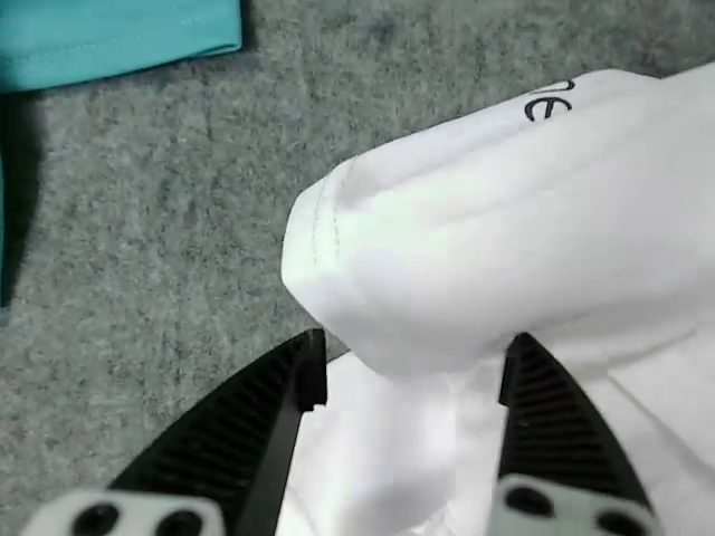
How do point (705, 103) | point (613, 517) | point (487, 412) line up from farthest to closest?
1. point (487, 412)
2. point (705, 103)
3. point (613, 517)

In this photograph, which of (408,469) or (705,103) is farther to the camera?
(408,469)

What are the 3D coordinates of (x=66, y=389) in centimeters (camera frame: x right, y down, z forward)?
(-10.1, 4.6, 18.6)

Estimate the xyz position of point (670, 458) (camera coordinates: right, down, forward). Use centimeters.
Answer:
(9.6, 5.8, 14.9)

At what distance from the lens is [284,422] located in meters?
0.103

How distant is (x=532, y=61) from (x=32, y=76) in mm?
172

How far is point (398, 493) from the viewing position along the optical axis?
6.69 inches

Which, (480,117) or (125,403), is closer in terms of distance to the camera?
(480,117)

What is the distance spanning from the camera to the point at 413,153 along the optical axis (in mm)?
148

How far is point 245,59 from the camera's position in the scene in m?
0.176

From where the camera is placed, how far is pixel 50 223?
184mm

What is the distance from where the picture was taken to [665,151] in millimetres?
128

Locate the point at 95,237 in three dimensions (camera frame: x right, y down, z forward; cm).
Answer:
(-8.9, -0.9, 18.3)

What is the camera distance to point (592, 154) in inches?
5.09

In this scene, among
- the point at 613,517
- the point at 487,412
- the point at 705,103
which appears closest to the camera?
the point at 613,517

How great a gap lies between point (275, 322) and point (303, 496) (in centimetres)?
6.0

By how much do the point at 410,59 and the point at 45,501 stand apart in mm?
207

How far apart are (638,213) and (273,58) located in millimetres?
124

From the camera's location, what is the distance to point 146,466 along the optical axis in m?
0.083

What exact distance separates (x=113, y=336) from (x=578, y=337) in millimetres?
154

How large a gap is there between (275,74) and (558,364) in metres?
0.129

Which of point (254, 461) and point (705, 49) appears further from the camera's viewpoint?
point (705, 49)

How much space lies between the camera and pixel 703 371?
145mm
